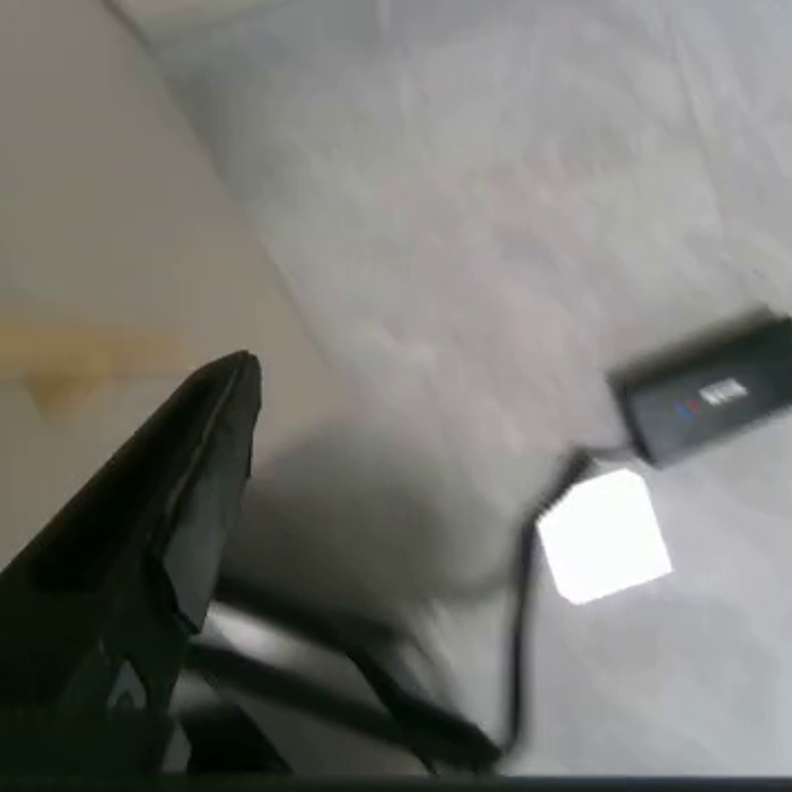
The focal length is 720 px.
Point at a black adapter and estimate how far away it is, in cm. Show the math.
Location: (718, 383)
Endpoints: (696, 337), (736, 430)
Size in pixels = √((736 - 696)² + (430 - 337)²) = 101 px
True size ≈ 10.5 cm
Distance from the camera = focal length · true size / size in pixels = 720 · 10.5 / 101 = 74.9 cm
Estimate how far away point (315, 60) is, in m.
0.737
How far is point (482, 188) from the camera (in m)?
0.747
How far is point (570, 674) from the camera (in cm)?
81.0
